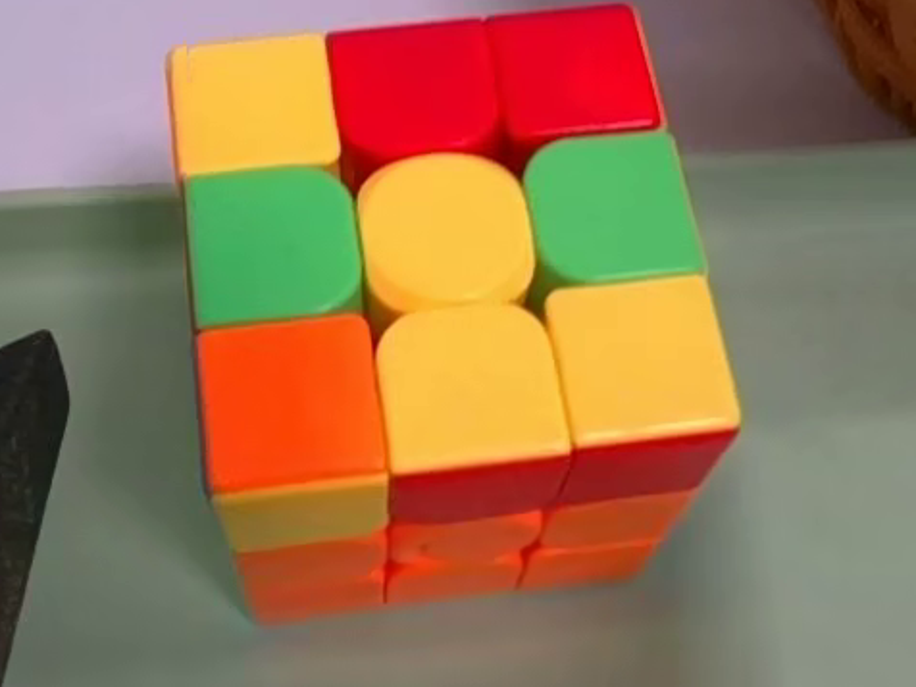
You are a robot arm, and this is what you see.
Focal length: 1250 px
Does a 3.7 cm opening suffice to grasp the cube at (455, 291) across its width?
Yes
